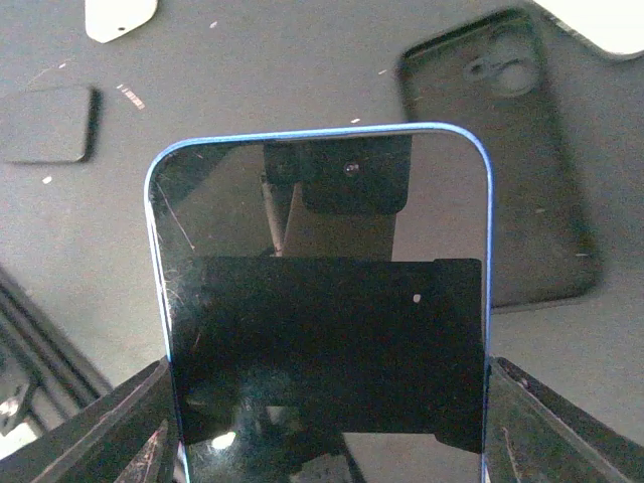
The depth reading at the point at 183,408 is 3.5 inches.
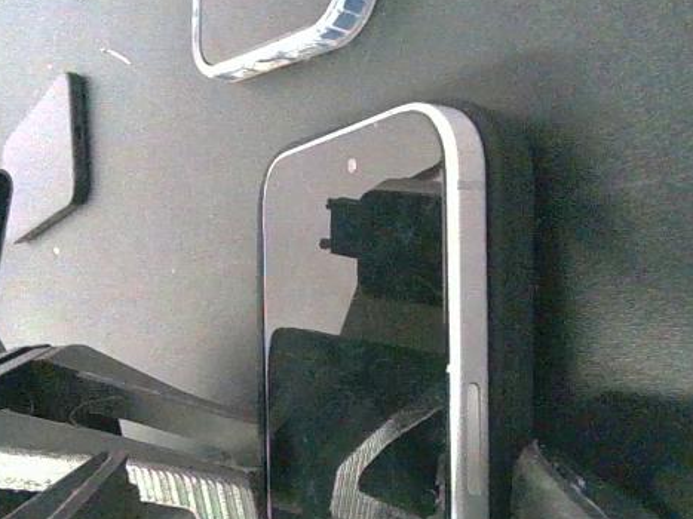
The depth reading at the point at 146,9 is 9.3 inches.
